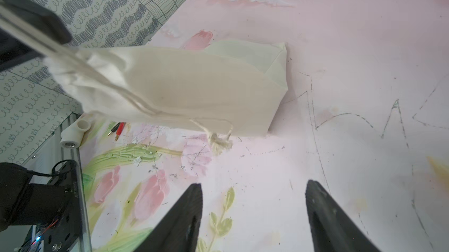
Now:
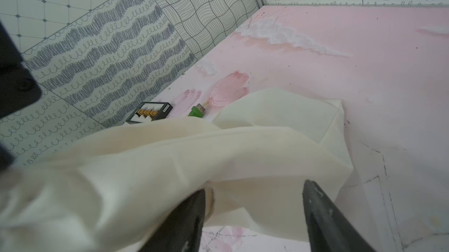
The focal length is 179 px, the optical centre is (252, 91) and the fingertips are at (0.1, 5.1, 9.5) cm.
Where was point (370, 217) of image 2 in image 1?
[299, 116]
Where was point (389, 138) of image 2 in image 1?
[316, 65]
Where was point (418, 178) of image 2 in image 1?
[330, 87]
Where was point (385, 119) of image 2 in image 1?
[315, 52]
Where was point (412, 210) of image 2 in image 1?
[324, 106]
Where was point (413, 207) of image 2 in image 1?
[324, 104]
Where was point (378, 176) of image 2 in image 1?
[307, 91]
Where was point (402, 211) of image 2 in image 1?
[318, 108]
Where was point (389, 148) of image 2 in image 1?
[316, 72]
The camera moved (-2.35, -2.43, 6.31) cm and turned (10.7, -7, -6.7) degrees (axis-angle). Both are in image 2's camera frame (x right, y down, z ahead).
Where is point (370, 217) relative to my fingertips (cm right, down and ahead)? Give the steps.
In image 1: (299, 116)
Lens distortion: small, but non-square pixels can throw off triangulation
Depth by eye: about 17.3 cm
Right of the camera: about 11.5 cm
Down from the camera: about 11.5 cm
From the fingertips = (right, down, depth) - fingertips = (11.5, 11.5, 17.3) - (0.1, 5.1, 9.5) = (11.4, 6.4, 7.8) cm
Is that point where the fingertips would close? no
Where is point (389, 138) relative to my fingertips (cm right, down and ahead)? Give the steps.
In image 1: (316, 65)
Lens distortion: small
Corrected for the turn = (316, 65) rotated by (-10.7, 7, 6.7) degrees = (342, 107)
Shift in x = 342 - 389 = -47 px
Pixels from centre = 342 - 252 = 90 px
Depth = (focal length * move right - pixels from centre * move ahead) / shift = (179 * (-2.35) - 90 * 6.31) / (-47) = (-420.65 - 567.9) / (-47) = -988.55 / (-47) = 21.0 cm
Right of the camera: about 16.2 cm
Down from the camera: about 5.3 cm
From the fingertips = (right, down, depth) - fingertips = (16.2, 5.3, 21.0) - (0.1, 5.1, 9.5) = (16.1, 0.2, 11.5) cm
Is that point where the fingertips would close? no
